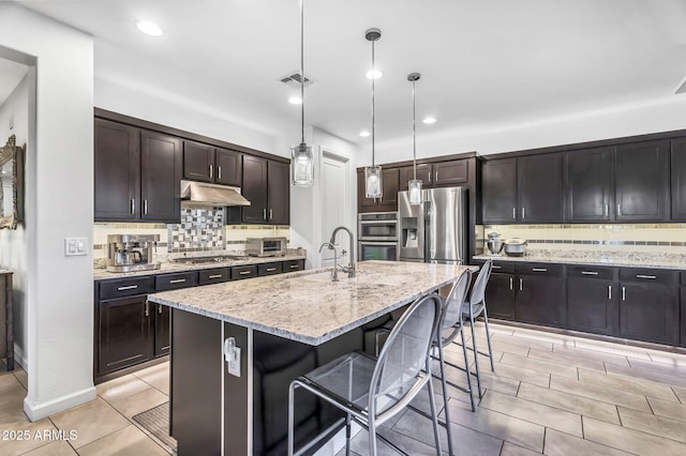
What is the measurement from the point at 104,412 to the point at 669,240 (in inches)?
225

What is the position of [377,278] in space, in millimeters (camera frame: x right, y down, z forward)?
(246, 360, 2375)

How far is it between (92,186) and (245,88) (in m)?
1.76

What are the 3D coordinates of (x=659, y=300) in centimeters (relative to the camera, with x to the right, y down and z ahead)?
(323, 74, 342)

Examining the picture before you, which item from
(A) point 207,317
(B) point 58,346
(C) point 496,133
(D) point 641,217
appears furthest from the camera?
(C) point 496,133

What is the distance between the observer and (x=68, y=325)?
236cm

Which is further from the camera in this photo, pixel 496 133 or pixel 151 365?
pixel 496 133

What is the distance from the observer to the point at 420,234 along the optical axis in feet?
15.8

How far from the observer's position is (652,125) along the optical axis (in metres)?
3.90

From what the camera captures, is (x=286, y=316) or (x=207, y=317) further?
(x=207, y=317)

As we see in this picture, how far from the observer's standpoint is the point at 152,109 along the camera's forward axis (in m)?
3.68

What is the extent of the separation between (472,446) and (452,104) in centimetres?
340

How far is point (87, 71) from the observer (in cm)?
246

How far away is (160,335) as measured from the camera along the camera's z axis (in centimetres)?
306

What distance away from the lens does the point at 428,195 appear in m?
4.79

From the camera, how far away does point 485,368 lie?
301cm

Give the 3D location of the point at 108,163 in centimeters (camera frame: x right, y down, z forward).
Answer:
(-207, -57, 297)

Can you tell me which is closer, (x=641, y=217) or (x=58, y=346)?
(x=58, y=346)

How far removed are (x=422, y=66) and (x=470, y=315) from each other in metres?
2.19

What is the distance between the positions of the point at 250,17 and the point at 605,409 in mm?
3674

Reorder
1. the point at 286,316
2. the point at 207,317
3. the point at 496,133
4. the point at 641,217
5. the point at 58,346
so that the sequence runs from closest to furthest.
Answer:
the point at 286,316 → the point at 207,317 → the point at 58,346 → the point at 641,217 → the point at 496,133

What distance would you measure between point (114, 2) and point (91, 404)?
2.76 metres

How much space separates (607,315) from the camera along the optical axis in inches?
145
